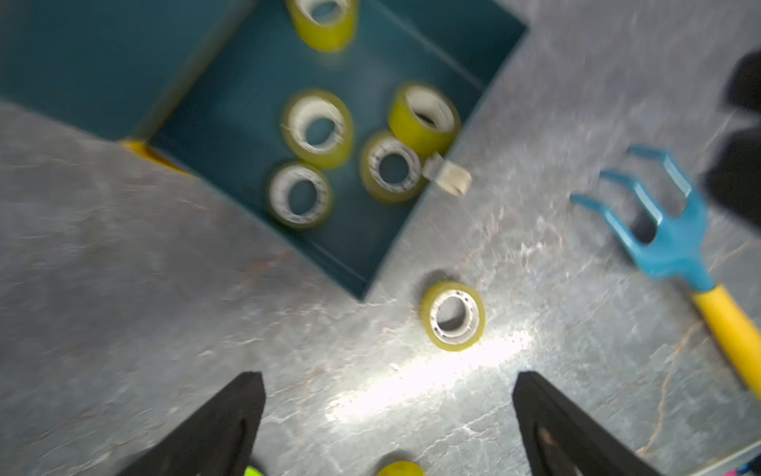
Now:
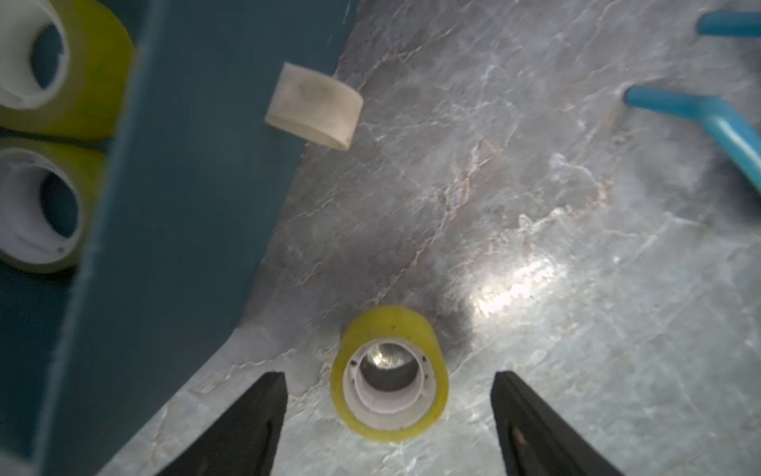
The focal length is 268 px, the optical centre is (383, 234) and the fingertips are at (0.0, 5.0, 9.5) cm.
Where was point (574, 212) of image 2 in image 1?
[547, 247]
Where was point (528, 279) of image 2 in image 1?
[523, 278]
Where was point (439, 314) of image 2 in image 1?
[477, 290]
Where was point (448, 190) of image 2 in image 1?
[488, 225]
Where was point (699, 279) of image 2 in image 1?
[607, 292]
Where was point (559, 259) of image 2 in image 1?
[540, 270]
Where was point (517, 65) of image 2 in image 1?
[524, 175]
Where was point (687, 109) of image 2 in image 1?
[596, 207]
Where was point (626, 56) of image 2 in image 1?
[570, 181]
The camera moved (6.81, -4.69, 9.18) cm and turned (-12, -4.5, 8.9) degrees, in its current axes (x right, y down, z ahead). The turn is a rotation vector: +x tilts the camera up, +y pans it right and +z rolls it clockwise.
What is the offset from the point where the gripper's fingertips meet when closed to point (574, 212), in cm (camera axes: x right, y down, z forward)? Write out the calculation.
Same point in image 1: (547, 247)
Lens distortion: small
Corrected for the turn = (547, 247) rotated by (12, 4.5, -8.9) degrees = (577, 160)
Parallax in y = 160 − 212 = -52 px
Pixels from centre = 160 − 234 = -74 px
Depth = (focal length × move down − pixels from centre × move ahead) / parallax = (268 × (-4.69) − (-74) × 9.18) / (-52) = (-1256.92 − (-679.32)) / (-52) = -577.6 / (-52) = 11.1 cm
Right of the camera = (x − centre x) × depth / focal length = (574 − 383) × 11.1 / 268 = 7.9 cm
Down from the camera = (y − centre y) × depth / focal length = (212 − 234) × 11.1 / 268 = -0.9 cm
Offset = (right, down, depth) − fingertips = (7.9, -0.9, 11.1) − (0.0, 5.0, 9.5) = (7.9, -5.9, 1.6) cm
Between the fingers? no
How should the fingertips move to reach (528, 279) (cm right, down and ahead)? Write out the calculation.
Same point in image 1: (523, 278)
Lens distortion: small
Corrected for the turn = (523, 278) rotated by (12, 4.5, -8.9) degrees = (551, 198)
Parallax in y = 198 − 279 = -81 px
Pixels from centre = 198 − 234 = -36 px
Depth = (focal length × move down − pixels from centre × move ahead) / parallax = (268 × (-4.69) − (-36) × 9.18) / (-81) = (-1256.92 − (-330.48)) / (-81) = -926.44 / (-81) = 11.4 cm
Right of the camera = (x − centre x) × depth / focal length = (528 − 383) × 11.4 / 268 = 6.2 cm
Down from the camera = (y − centre y) × depth / focal length = (279 − 234) × 11.4 / 268 = 1.9 cm
Offset = (right, down, depth) − fingertips = (6.2, 1.9, 11.4) − (0.0, 5.0, 9.5) = (6.2, -3.1, 1.9) cm
Between the fingers? no
